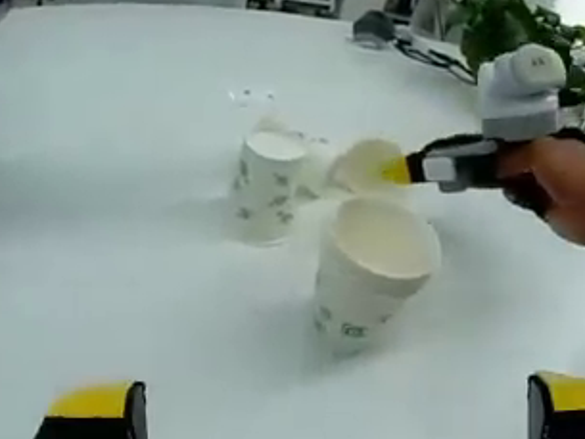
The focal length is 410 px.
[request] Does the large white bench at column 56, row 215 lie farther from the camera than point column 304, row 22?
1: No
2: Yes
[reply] 1: No
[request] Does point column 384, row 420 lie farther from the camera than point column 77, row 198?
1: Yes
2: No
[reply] 2: No
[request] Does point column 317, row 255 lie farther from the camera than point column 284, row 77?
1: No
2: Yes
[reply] 1: No
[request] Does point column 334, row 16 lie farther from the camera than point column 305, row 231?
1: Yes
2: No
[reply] 1: Yes
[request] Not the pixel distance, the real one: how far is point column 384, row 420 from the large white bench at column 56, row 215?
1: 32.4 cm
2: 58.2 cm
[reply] 1: 32.4 cm
